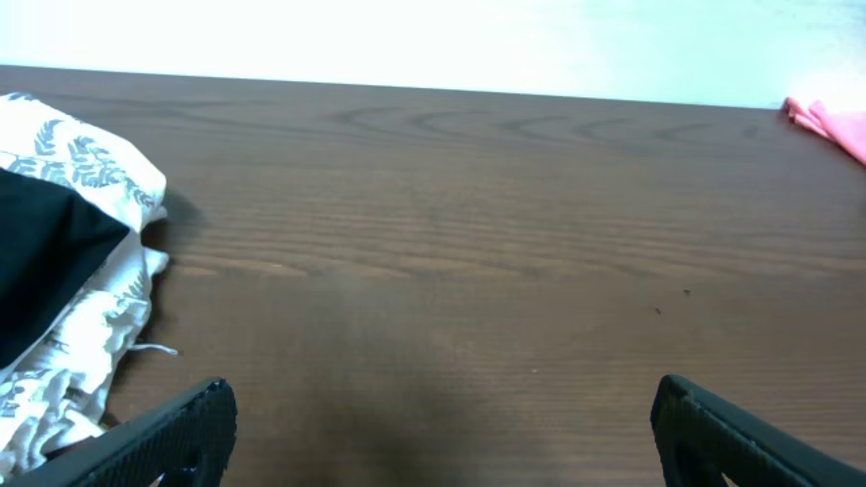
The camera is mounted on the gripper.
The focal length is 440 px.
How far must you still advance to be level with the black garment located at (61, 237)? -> The forward distance from the fingertips along the approach axis to the black garment located at (61, 237) is 121 millimetres.
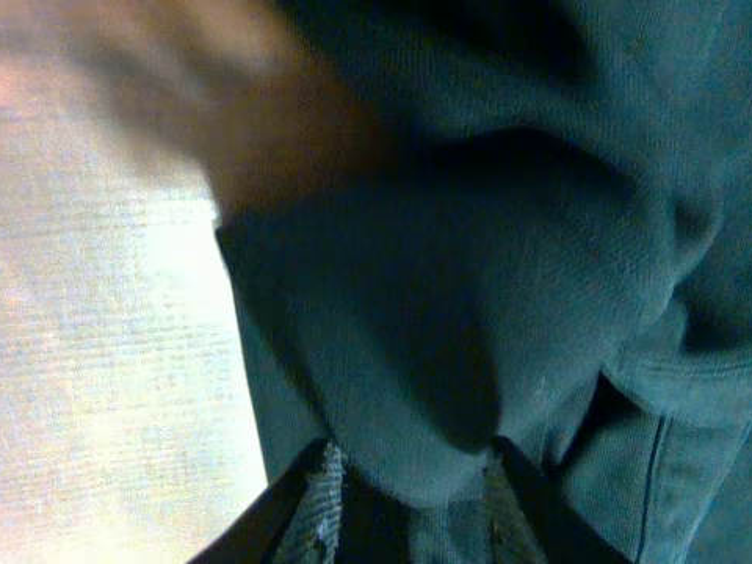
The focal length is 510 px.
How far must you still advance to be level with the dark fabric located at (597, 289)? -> The forward distance from the fingertips along the approach axis to the dark fabric located at (597, 289) is 16 millimetres.
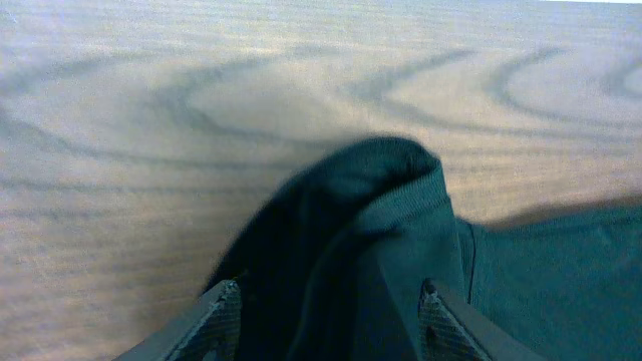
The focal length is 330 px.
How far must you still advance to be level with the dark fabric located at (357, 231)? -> The forward distance from the fingertips along the approach axis to the dark fabric located at (357, 231) is 45 millimetres.
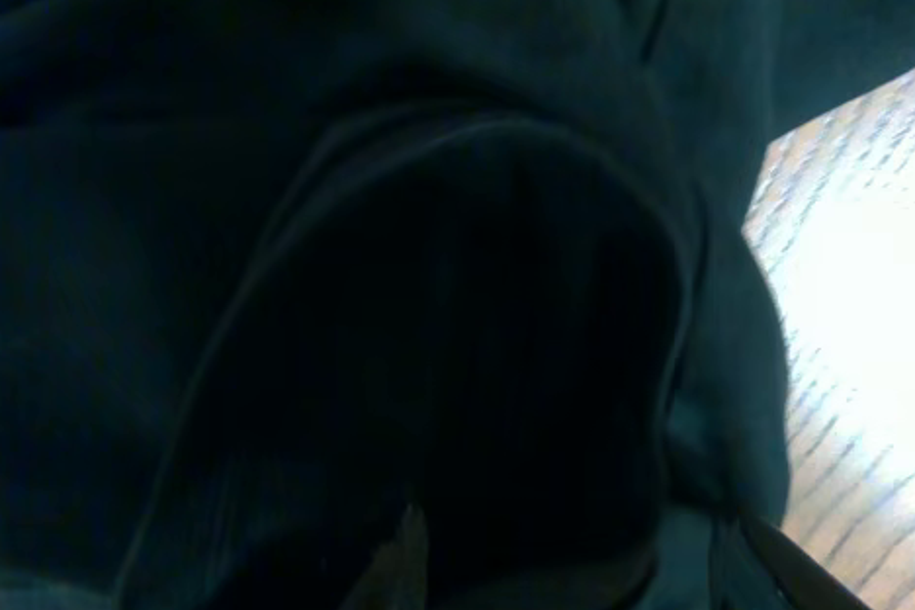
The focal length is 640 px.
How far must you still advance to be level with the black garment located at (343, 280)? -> The forward distance from the fingertips along the approach axis to the black garment located at (343, 280) is 27 millimetres.
